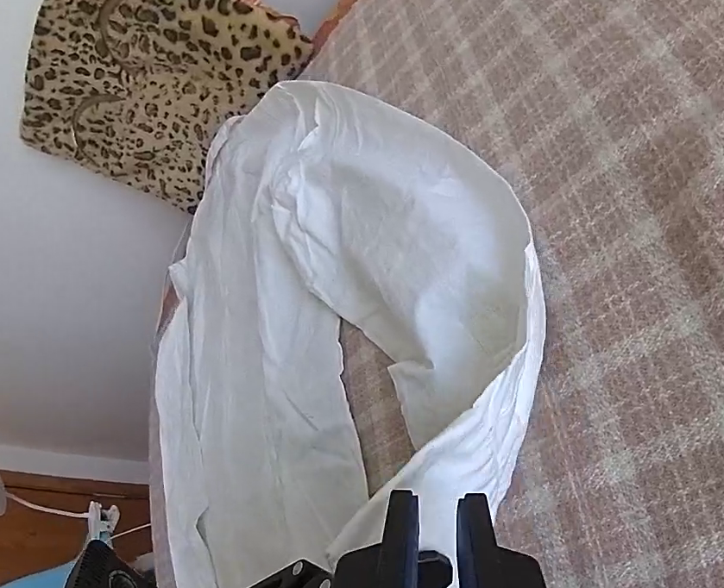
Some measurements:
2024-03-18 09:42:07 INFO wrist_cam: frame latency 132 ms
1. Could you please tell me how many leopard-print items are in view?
There is one leopard-print item in view.
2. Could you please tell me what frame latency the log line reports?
132 ms
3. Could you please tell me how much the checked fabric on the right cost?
I can't tell its price from a photo.
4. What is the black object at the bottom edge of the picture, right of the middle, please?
A gripper with two jaws.
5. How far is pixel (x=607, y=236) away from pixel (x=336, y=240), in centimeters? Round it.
19
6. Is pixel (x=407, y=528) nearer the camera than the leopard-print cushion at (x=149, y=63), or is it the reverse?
pixel (x=407, y=528)
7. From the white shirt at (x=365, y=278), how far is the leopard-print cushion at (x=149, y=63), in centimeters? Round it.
51
